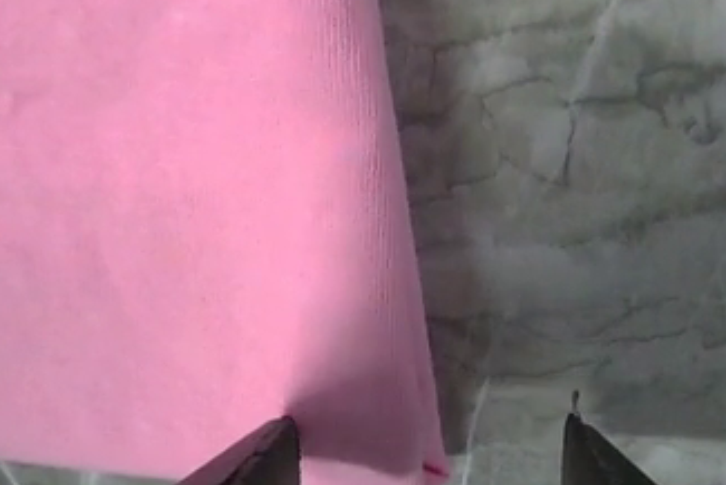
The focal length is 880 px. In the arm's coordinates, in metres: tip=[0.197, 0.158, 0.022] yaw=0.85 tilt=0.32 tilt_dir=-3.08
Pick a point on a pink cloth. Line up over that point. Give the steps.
Pink cloth: pixel (65, 184)
Spot straight below the gripper: (432, 429)
Offset right in the picture ≈ -0.061 m
Offset up in the picture ≈ 0.039 m
Picture right, in the arm's axes = (cos(yaw), sin(yaw)) = (cos(0.85), sin(0.85)) = (0.660, 0.751)
Picture up, in the arm's axes = (-sin(yaw), cos(yaw)) = (-0.751, 0.660)
Move = offset right · picture right + offset up · picture up = -0.061 · (0.660, 0.751) + 0.039 · (-0.751, 0.660) = (-0.070, -0.020) m
Target = tip + move = (0.197, 0.158) + (-0.070, -0.020) = (0.127, 0.138) m
Distance to move = √((-0.070)² + (-0.020)²) = 0.073 m
Lined up already (within 0.02 m)? 0.073 ≥ 0.02, so no
